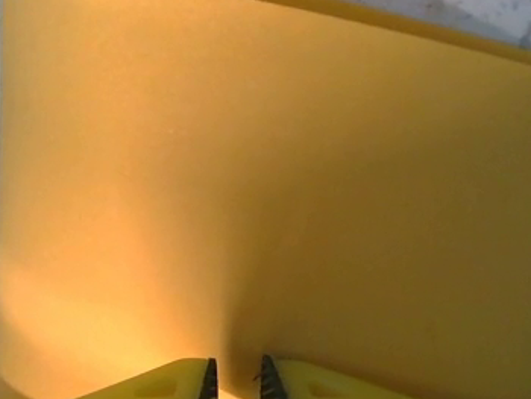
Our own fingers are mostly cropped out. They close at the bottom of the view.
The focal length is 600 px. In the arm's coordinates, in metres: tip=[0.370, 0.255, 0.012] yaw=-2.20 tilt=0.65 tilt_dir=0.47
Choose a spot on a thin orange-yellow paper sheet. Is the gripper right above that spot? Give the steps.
Thin orange-yellow paper sheet: pixel (249, 167)
Spot straight below the gripper: (244, 385)
Offset right in the image ≈ 0.004 m
Offset up in the image ≈ 0.037 m
Image right, in the arm's axes = (cos(yaw), sin(yaw)) = (cos(-2.20), sin(-2.20)) = (-0.589, -0.808)
Image up, in the arm's axes = (-sin(yaw), cos(yaw)) = (0.808, -0.589)
Move = offset right × image right + offset up × image up = 0.004 × (-0.589, -0.808) + 0.037 × (0.808, -0.589) = (0.028, -0.025) m
New position = tip + move = (0.370, 0.255) + (0.028, -0.025) = (0.398, 0.230) m
Length of the move = √(0.028² + (-0.025)²) = 0.038 m
Lined up (within 0.02 m)? 0.038 ≥ 0.02, so no
